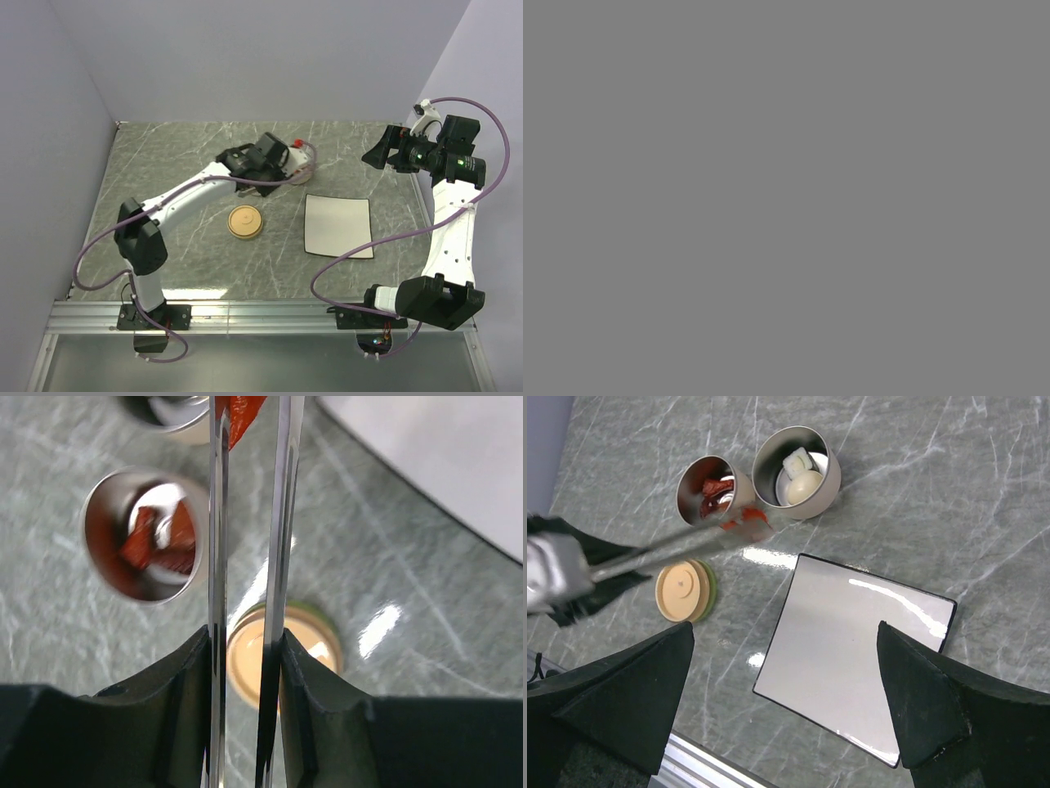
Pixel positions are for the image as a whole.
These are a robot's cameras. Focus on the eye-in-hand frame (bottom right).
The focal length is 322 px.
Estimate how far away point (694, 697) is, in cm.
54.3
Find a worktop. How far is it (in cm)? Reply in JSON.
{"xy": [952, 494], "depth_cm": 40.3}
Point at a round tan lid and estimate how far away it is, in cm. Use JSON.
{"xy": [685, 590], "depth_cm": 53.6}
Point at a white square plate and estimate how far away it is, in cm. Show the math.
Location: (853, 655)
Edge pixels: (825, 728), (880, 577)
Apparent size = √((880 - 825)² + (728 - 577)²) = 161 px
True size ≈ 21.3 cm
Distance = focal length · true size / apparent size = 322 · 21.3 / 161 = 42.6 cm
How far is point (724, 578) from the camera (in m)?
0.54
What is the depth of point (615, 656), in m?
0.10
